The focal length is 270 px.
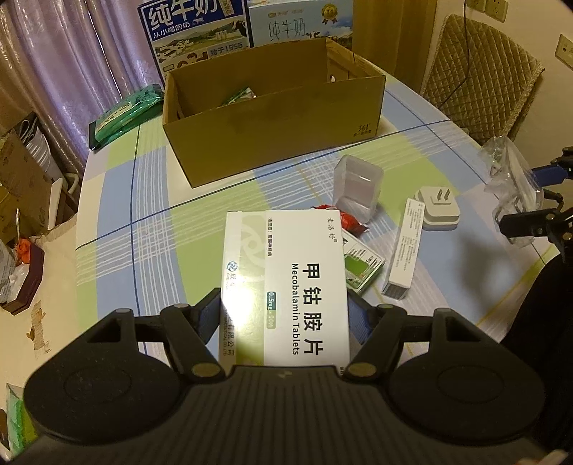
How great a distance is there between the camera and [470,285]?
0.288m

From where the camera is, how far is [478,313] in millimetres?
266

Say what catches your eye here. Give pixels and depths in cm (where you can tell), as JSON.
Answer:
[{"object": "long white carton", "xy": [405, 247], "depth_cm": 28.4}, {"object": "quilted chair", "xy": [480, 75], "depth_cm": 61.6}, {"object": "red packet", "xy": [349, 222], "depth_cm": 31.9}, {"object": "white plug adapter", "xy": [439, 207], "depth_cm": 32.3}, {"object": "white Mecobalamin tablet box", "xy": [287, 283], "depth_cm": 12.3}, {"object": "clear plastic case", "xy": [358, 191]}]

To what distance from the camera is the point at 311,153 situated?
43.7cm

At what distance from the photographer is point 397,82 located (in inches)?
22.39

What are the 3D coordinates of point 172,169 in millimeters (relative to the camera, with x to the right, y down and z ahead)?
(-201, -108, 443)

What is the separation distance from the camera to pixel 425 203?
12.95 inches

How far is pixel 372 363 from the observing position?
2.46 inches

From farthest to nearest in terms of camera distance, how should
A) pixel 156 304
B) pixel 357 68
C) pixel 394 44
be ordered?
pixel 394 44 → pixel 357 68 → pixel 156 304

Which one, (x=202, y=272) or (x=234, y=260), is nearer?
(x=234, y=260)

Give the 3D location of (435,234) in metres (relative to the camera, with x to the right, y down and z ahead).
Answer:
(0.212, 0.008, 0.334)

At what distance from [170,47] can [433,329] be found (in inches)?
24.74

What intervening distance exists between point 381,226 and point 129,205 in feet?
1.329

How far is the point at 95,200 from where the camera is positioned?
418 millimetres

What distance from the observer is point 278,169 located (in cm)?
42.3

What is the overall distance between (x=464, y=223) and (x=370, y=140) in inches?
8.63

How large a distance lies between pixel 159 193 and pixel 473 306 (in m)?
0.504

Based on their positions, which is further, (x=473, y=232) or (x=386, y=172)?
(x=386, y=172)
